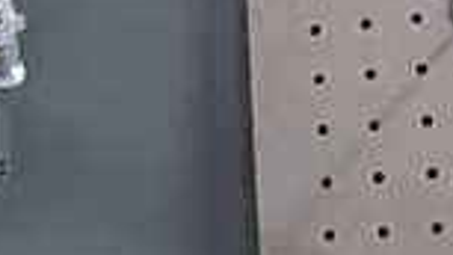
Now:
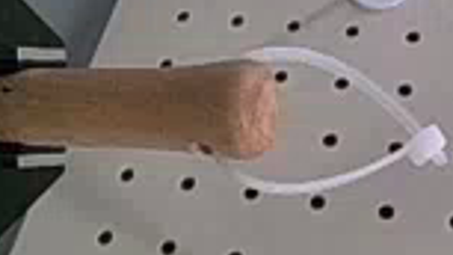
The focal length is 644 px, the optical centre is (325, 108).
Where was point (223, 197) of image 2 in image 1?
[416, 237]
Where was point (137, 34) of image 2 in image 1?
[284, 106]
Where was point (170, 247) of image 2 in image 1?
out of view
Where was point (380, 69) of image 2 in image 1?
out of view
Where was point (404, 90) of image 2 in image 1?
out of view
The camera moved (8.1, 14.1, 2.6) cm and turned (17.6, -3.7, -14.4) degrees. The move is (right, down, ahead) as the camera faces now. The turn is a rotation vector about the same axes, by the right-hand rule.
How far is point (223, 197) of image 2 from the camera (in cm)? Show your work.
In image 1: (416, 237)
Lens distortion: small
With the camera's turn undone = (416, 237) rotated by (-17.6, 3.7, 14.4) degrees = (406, 493)
Disparity in y = 493 - 197 = 296 px
Pixels from centre = 493 - 108 = 385 px
Depth = (focal length × move down - pixels from centre × move ahead) / disparity = (644 × 14.1 - 385 × 2.6) / 296 = (9080.4 - 1001) / 296 = 8079.4 / 296 = 27.3 cm
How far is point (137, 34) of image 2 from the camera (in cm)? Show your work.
In image 1: (284, 106)
Lens distortion: small
With the camera's turn undone = (284, 106) rotated by (-17.6, 3.7, 14.4) degrees = (301, 302)
Disparity in y = 302 - 34 = 268 px
Pixels from centre = 302 - 108 = 194 px
Depth = (focal length × move down - pixels from centre × move ahead) / disparity = (644 × 14.1 - 194 × 2.6) / 268 = (9080.4 - 504.4) / 268 = 8576 / 268 = 32.0 cm
